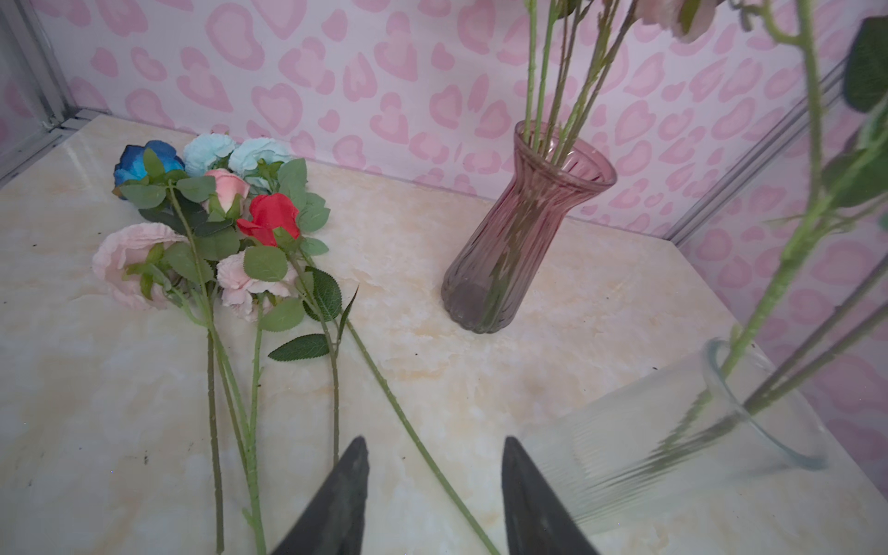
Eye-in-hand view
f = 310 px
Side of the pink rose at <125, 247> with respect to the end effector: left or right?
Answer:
My answer: left.
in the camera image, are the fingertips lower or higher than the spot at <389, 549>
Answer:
In the camera image, the fingertips appear higher than the spot at <389, 549>.
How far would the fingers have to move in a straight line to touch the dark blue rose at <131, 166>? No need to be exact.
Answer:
17 inches, roughly.
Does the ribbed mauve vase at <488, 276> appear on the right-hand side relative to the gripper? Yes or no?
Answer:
yes
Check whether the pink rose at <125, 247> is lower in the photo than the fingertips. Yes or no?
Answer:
No.
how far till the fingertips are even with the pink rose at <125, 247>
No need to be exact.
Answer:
Roughly 7 inches ahead of the tips.
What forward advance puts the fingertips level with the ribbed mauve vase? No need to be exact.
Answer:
Something like 10 inches.
